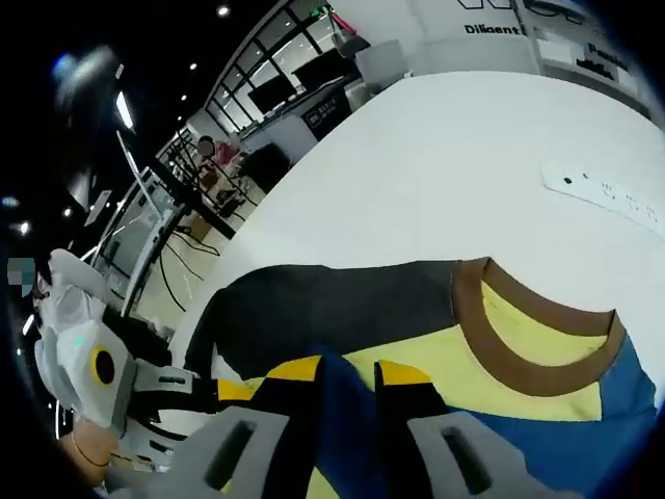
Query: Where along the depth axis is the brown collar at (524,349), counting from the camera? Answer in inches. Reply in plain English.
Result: Along the camera's viewing axis, the brown collar at (524,349) is 3.6 inches out.
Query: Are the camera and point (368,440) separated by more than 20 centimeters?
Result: no
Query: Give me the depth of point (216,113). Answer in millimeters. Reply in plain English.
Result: The camera sees point (216,113) at a depth of 4234 millimeters.
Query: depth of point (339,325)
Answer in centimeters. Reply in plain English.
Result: In camera coordinates, point (339,325) has a depth of 17.0 centimeters.
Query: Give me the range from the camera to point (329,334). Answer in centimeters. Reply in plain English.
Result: The range from the camera to point (329,334) is 17.0 centimeters.
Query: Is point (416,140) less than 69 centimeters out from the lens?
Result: yes
